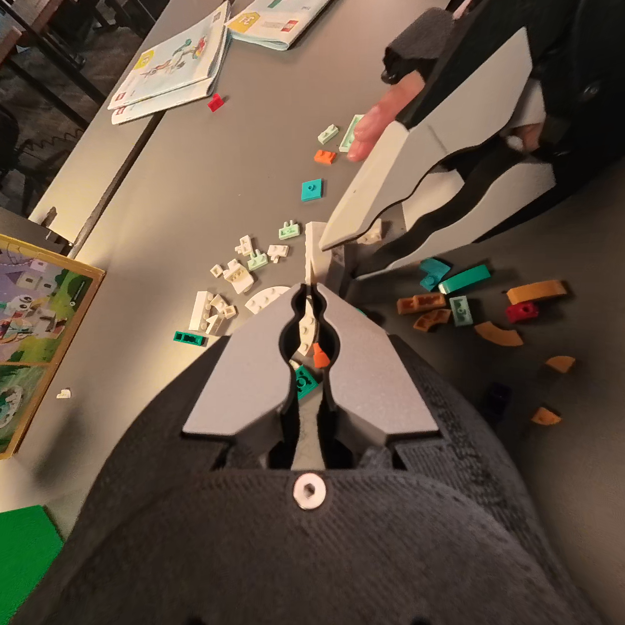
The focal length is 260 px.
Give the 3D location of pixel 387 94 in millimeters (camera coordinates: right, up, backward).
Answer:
(37, 106, -128)

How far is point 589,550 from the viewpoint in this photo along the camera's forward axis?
0.345 ft

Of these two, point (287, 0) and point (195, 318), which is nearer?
point (195, 318)

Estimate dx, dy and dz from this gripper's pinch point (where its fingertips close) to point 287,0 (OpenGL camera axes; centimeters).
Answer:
(-2.8, 32.9, -13.7)

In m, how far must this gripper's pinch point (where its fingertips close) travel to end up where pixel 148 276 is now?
0.189

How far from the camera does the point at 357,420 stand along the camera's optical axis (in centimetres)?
6.7

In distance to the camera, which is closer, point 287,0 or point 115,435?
point 115,435

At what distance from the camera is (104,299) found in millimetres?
268

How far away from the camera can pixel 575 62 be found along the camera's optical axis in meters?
0.087

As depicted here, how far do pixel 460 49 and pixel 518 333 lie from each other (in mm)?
122

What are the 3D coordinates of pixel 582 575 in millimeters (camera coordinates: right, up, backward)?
(108, -105, -104)

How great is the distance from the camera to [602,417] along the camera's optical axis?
0.115m

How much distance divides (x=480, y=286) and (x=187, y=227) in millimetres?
249

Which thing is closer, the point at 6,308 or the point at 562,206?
the point at 562,206

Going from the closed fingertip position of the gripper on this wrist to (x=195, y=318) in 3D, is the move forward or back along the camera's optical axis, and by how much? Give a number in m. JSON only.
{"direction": "forward", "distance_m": 0.055}

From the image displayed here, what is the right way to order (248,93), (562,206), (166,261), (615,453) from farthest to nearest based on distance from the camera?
(248,93) → (166,261) → (562,206) → (615,453)

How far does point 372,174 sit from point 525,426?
136 mm

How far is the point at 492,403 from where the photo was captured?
0.423 feet

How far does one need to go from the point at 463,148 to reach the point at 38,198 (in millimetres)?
3088

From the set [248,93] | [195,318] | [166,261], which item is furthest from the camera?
[248,93]

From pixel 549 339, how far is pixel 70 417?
1.185ft

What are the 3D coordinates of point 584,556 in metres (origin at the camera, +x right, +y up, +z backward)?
(0.109, -0.098, -0.105)

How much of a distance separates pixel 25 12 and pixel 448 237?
2.546m

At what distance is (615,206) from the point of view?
5.29 inches

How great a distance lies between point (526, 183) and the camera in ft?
0.387

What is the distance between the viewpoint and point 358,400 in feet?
0.237

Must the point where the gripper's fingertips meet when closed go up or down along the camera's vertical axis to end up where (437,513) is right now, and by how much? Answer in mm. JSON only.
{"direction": "down", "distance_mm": 51}
